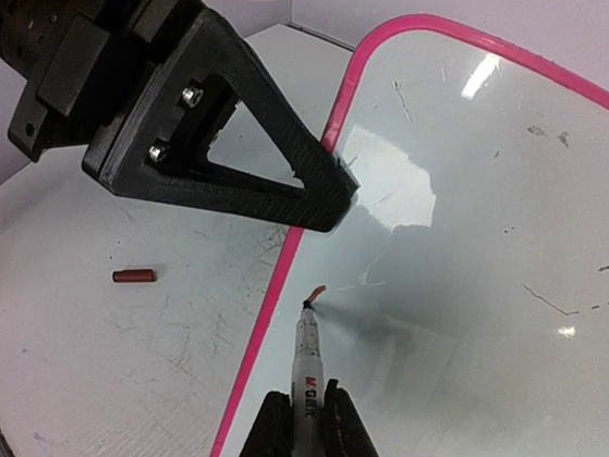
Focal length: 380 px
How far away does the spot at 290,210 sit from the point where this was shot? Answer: About 12.8 cm.
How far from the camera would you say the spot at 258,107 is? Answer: About 11.3 cm.
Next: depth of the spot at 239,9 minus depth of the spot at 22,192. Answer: About 20.0 cm.
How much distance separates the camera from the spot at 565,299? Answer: About 10.9 cm.
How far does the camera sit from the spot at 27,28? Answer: About 10.0 cm.
